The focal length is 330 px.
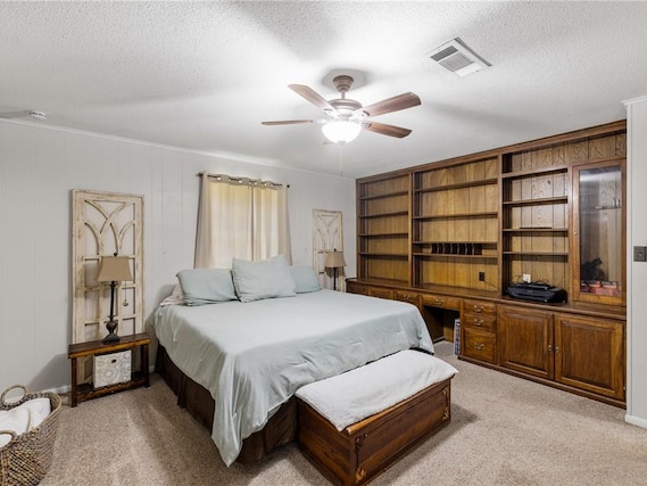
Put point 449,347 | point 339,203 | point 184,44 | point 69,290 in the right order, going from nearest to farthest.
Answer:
1. point 184,44
2. point 69,290
3. point 449,347
4. point 339,203

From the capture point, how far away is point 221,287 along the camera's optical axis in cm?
355

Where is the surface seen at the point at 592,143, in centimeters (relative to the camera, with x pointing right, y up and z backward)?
(260, 96, -317)

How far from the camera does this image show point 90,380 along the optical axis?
10.3ft

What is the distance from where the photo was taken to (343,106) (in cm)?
212

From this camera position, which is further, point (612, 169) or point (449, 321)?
point (449, 321)

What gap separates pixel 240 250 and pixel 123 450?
92.5 inches

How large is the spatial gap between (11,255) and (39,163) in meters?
0.85

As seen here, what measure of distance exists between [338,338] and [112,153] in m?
2.92

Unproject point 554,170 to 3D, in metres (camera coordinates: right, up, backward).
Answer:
(2.35, 0.74, -3.35)

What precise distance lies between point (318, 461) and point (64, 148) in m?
3.46

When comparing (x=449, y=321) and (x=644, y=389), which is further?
(x=449, y=321)

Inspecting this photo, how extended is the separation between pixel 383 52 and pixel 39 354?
147 inches

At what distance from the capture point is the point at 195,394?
255 cm

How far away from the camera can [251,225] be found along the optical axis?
169 inches

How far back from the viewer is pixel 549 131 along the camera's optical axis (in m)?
3.18

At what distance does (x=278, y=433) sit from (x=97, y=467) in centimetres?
111

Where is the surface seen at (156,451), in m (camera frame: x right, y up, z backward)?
(-1.10, -1.37, -2.21)

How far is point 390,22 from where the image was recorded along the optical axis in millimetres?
1588

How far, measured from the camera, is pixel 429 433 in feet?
7.60

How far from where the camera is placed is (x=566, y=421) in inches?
98.4

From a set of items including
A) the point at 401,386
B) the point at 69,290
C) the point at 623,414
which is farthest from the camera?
the point at 69,290
